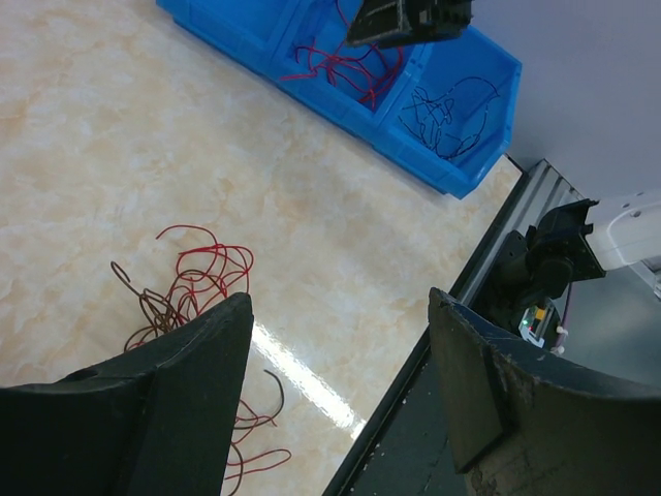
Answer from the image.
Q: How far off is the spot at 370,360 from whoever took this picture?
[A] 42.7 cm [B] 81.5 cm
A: [A] 42.7 cm
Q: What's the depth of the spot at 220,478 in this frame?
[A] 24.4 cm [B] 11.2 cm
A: [B] 11.2 cm
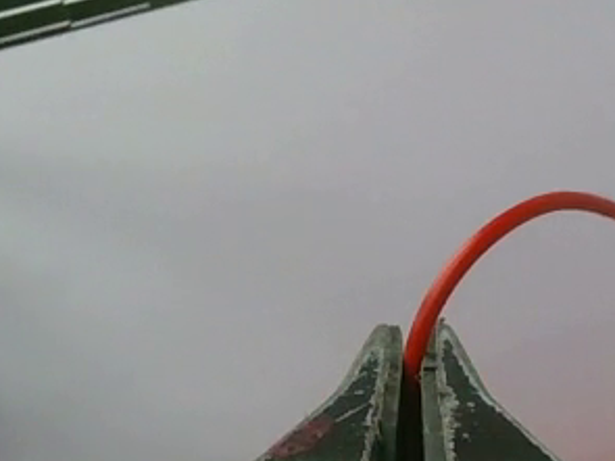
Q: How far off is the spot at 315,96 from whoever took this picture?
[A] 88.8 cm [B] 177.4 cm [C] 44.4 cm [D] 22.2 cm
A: [A] 88.8 cm
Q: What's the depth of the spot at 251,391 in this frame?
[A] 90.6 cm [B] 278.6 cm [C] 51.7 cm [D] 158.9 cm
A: [A] 90.6 cm
